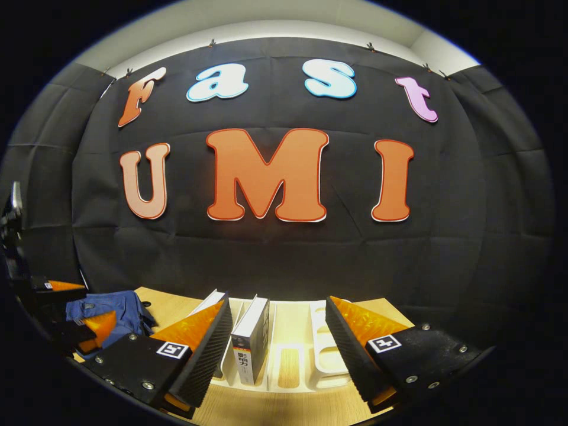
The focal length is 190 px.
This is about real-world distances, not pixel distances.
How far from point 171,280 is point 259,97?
799 millimetres

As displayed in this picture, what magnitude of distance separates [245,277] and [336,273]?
0.991 feet

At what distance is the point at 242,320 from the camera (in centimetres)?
25.5

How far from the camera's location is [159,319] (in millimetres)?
428

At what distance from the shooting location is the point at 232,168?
0.502 m

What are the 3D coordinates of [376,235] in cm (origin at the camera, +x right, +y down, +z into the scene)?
(28.7, 7.6, 53.4)

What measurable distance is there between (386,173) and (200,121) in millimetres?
595

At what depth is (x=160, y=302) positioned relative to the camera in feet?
1.738

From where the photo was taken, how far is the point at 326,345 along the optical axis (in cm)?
26.4

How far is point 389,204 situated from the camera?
0.513m

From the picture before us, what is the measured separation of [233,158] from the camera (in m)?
0.497

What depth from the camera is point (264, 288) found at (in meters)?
0.593

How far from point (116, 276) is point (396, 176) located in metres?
1.123

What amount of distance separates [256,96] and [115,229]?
739 millimetres

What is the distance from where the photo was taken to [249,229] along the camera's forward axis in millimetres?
543

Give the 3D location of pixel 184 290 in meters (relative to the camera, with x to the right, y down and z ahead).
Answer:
(-0.384, 0.347, 0.608)

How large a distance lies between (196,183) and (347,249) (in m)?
0.515

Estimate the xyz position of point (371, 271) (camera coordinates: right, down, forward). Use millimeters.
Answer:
(301, 222, 563)
